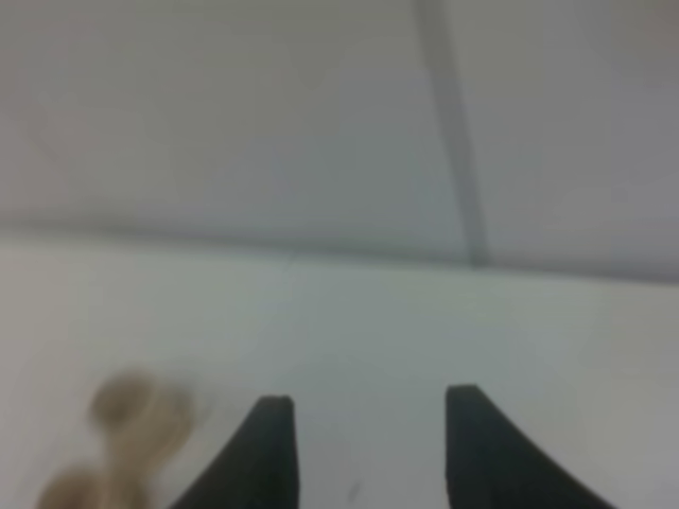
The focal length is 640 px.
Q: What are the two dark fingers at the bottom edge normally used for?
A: Gripping and picking things up
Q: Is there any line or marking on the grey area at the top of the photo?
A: Yes, a darker grey stripe runs down it, slanting slightly, to the right of the middle.
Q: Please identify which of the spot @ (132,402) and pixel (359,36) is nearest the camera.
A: Pixel (359,36).
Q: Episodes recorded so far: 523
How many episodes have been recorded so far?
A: So far, 523 episodes have been recorded.
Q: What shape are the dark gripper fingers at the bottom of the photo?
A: Pointed, like tapering wedges
